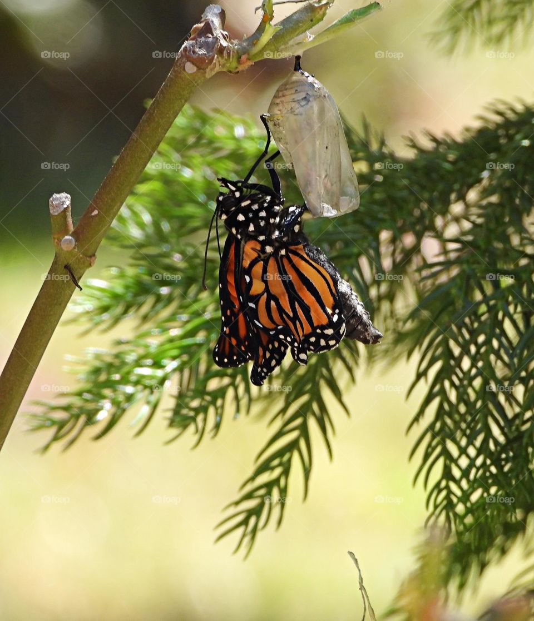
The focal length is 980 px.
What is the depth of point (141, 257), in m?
0.206
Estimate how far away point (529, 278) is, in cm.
17.0
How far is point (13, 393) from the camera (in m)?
0.136
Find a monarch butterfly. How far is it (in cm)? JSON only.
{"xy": [276, 282], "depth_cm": 18.3}
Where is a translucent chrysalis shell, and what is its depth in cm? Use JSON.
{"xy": [314, 143], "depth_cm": 16.0}
